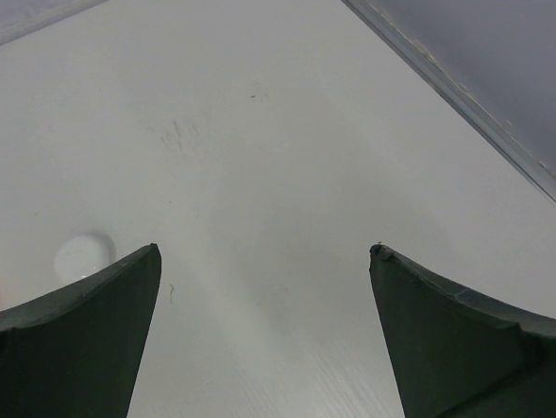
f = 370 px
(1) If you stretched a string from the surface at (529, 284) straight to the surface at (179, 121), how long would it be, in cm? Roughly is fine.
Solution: 39
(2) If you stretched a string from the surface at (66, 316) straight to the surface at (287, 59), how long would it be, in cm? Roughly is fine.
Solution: 42
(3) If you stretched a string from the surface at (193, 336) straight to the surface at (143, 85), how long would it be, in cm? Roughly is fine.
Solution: 29
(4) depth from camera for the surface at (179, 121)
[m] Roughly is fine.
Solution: 0.41
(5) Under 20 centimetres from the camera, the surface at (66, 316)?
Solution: yep
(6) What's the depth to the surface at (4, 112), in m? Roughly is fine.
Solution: 0.41
